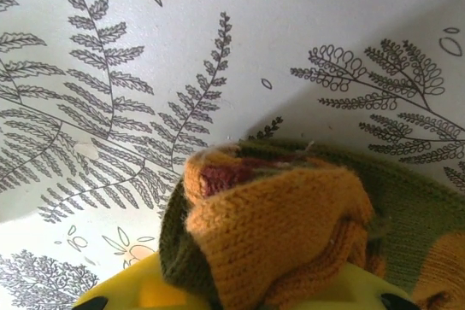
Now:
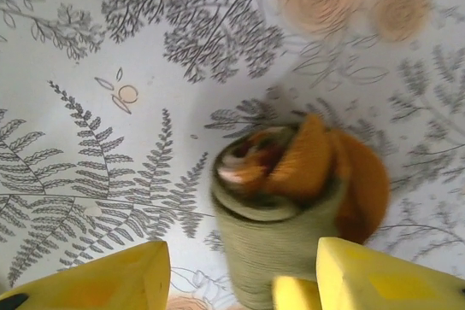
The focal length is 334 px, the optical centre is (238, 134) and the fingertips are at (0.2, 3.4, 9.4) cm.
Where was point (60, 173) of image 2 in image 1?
[41, 79]
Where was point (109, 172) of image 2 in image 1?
[115, 100]
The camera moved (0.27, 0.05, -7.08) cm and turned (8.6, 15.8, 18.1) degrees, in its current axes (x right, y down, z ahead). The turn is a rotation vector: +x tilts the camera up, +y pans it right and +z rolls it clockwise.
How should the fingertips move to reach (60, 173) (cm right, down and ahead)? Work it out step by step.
Match in image 1: (41, 79)
Lens distortion: small
Without the rotation = (41, 79) rotated by (-8.6, -15.8, -18.1) degrees = (-112, 218)
Disparity in x = -112 − 60 = -172 px
Pixels from centre = -112 − 238 = -350 px
Depth = (focal length × move right − pixels from centre × move ahead) / disparity = (334 × 0.27 − (-350) × (-7.08)) / (-172) = (90.18 − 2478) / (-172) = -2387.82 / (-172) = 13.9 cm
Right of the camera = (x − centre x) × depth / focal length = (60 − 238) × 13.9 / 334 = -7.4 cm
Down from the camera = (y − centre y) × depth / focal length = (173 − 134) × 13.9 / 334 = 1.6 cm
Offset = (right, down, depth) − fingertips = (-7.4, 1.6, 13.9) − (0.2, 3.4, 9.4) = (-7.6, -1.8, 4.5) cm
Would the fingertips close on that exact spot? no
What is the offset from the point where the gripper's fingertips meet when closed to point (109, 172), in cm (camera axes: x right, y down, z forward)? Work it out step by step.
Match in image 1: (115, 100)
Lens distortion: small
Without the rotation = (115, 100) rotated by (-8.6, -15.8, -18.1) degrees = (-1, 211)
Disparity in x = -1 − 109 = -110 px
Pixels from centre = -1 − 238 = -239 px
Depth = (focal length × move right − pixels from centre × move ahead) / disparity = (334 × 0.27 − (-239) × (-7.08)) / (-110) = (90.18 − 1692.12) / (-110) = -1601.94 / (-110) = 14.6 cm
Right of the camera = (x − centre x) × depth / focal length = (109 − 238) × 14.6 / 334 = -5.6 cm
Down from the camera = (y − centre y) × depth / focal length = (172 − 134) × 14.6 / 334 = 1.7 cm
Offset = (right, down, depth) − fingertips = (-5.6, 1.7, 14.6) − (0.2, 3.4, 9.4) = (-5.8, -1.7, 5.2) cm
Would the fingertips close on that exact spot? no
